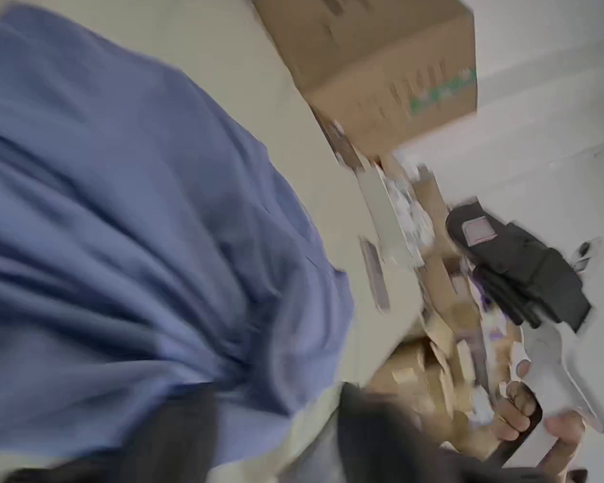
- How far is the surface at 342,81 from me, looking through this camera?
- Around 62.3 cm.
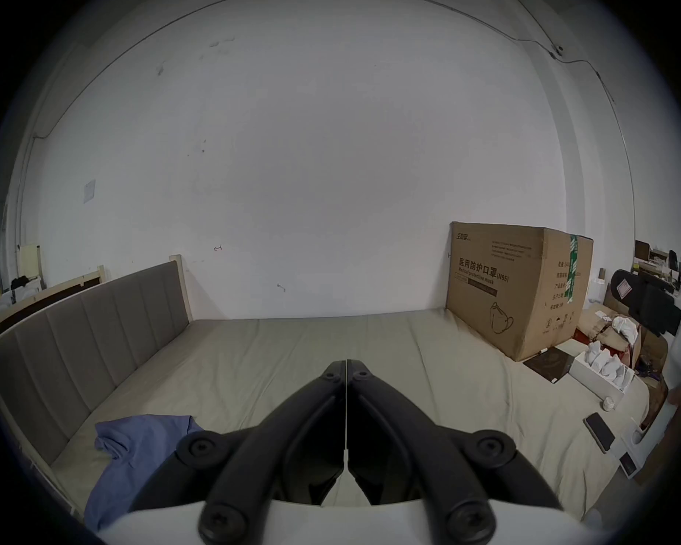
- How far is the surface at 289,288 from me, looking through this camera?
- Around 105.9 cm.
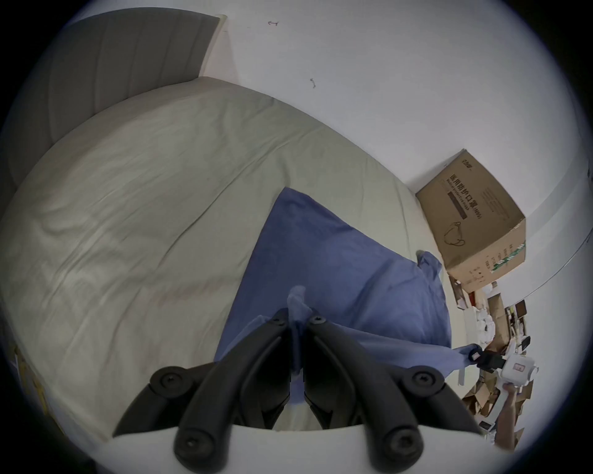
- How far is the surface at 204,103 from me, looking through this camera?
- Around 40.1 cm.
